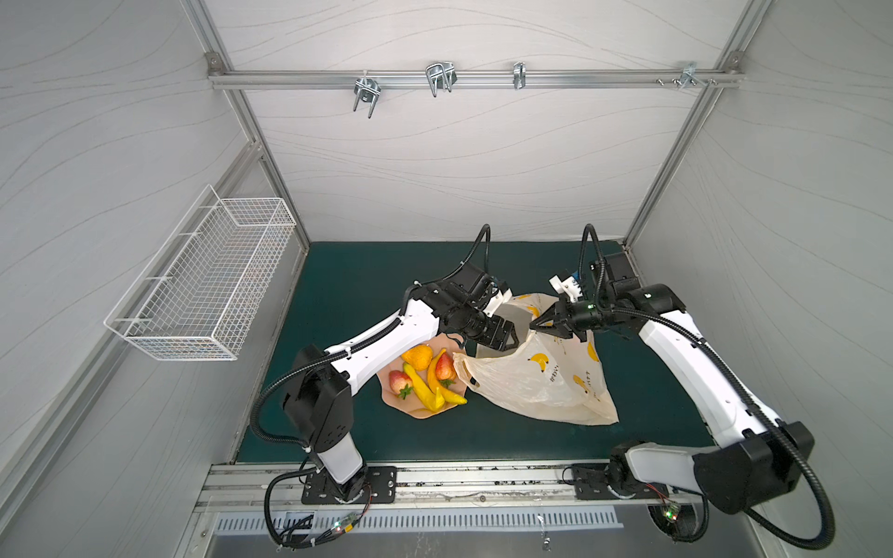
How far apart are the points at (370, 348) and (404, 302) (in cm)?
10.0
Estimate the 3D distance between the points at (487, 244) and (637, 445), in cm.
50.2
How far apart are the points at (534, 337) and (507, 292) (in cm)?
11.4
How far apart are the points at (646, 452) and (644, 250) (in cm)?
79.1
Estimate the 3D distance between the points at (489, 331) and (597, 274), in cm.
23.8
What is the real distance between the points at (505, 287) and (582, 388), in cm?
30.7
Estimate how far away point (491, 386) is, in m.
0.740
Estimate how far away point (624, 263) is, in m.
0.607
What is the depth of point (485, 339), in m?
0.701
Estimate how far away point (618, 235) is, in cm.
128.1
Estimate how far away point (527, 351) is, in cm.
71.7
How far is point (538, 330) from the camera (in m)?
0.713
